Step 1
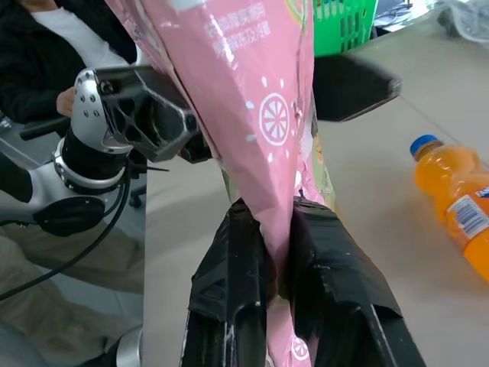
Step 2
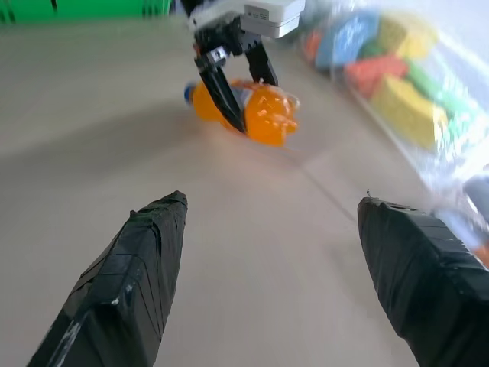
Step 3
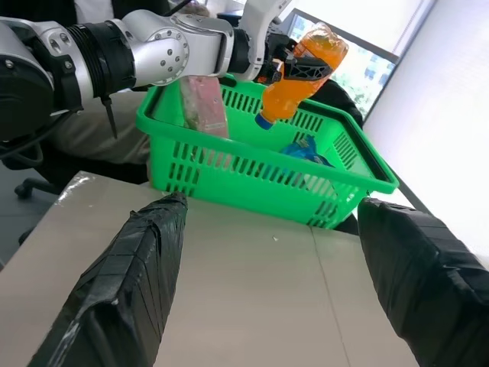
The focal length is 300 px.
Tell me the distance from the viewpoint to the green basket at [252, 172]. 46.3 cm
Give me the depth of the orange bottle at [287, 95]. 40.7 cm
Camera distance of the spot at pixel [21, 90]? 19.9 cm
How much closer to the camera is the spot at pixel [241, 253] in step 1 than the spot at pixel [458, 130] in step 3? 85.0 cm
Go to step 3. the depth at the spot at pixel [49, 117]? 22.9 cm
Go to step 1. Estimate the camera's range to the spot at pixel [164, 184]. 46.0 cm
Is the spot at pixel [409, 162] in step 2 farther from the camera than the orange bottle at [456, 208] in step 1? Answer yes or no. yes
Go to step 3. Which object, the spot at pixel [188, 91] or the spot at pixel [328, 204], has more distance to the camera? the spot at pixel [328, 204]
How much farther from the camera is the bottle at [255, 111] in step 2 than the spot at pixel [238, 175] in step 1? 23.6 cm
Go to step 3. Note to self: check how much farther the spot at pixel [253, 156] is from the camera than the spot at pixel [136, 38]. 16.6 cm
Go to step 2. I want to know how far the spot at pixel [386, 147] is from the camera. 42.6 cm
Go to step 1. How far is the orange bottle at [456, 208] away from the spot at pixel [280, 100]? 25.7 cm
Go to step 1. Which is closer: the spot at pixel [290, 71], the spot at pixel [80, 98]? the spot at pixel [290, 71]
